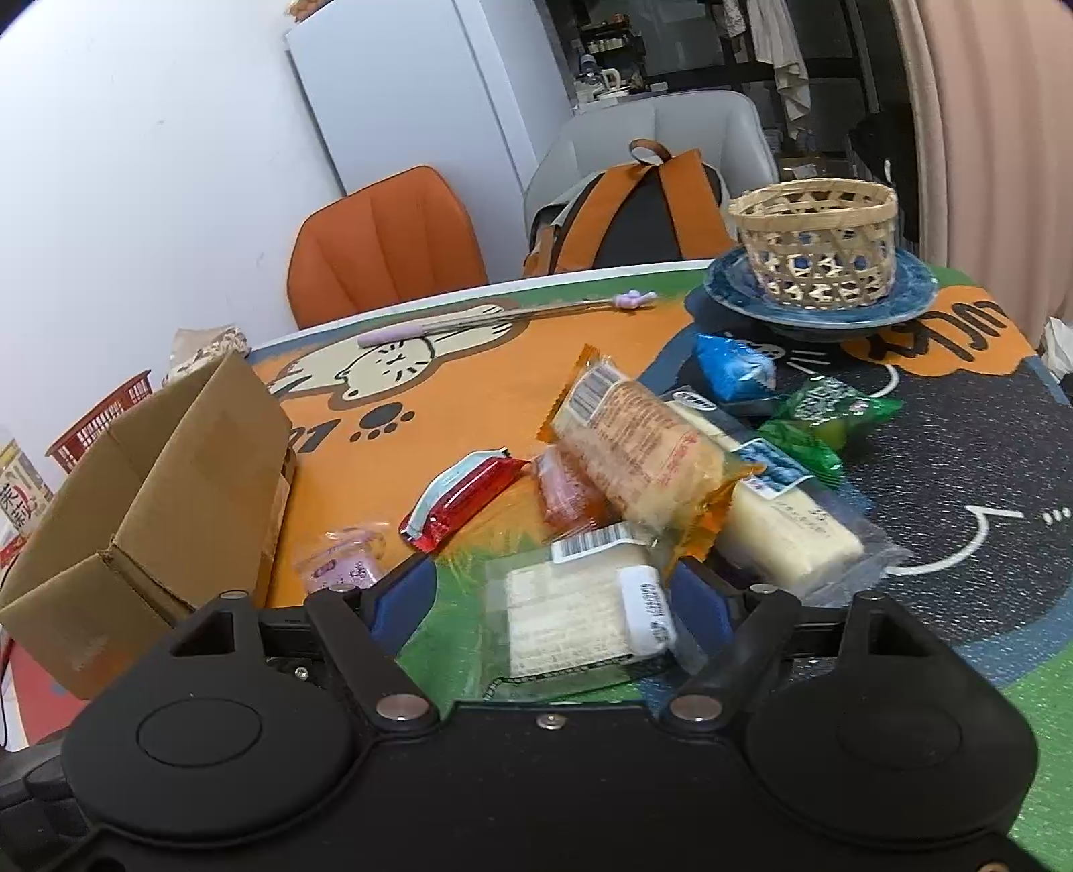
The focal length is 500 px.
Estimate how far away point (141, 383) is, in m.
0.57
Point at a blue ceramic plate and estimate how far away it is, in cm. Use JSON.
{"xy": [725, 288], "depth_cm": 29.3}
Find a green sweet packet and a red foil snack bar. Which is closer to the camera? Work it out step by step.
Green sweet packet: at (832, 410), depth: about 18.0 cm
Red foil snack bar: at (463, 500), depth: about 23.6 cm
Compare the depths: 18.0 < 23.6
Closer to the camera: green sweet packet
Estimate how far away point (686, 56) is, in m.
2.26
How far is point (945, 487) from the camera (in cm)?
16.5
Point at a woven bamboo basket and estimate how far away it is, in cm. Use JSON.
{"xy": [815, 244], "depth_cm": 23.2}
